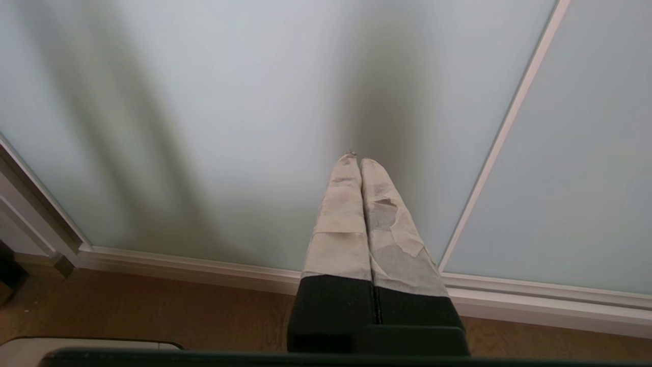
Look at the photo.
Depth of the white bottom rail near [204, 265] from the viewer (centimetres)? Tell me briefly. -> About 77.4cm.
Compare the surface at [16, 230] with the surface at [633, 25]: which one is closer to the camera? Tell me briefly. -> It looks like the surface at [633, 25] is nearer.
Give me the direct distance from the surface at [355, 25] to the white bottom rail near [204, 265]. I need it in centimetres. Tell me briefly. -> About 63.9cm apart.
Depth to the surface at [22, 321], please. I need it in centimetres. Tell me briefly. -> Roughly 71.3cm from the viewpoint.
Do you think the surface at [355, 25] or the surface at [490, 127] is closer to the camera? Tell me briefly. -> The surface at [355, 25] is nearer the lens.
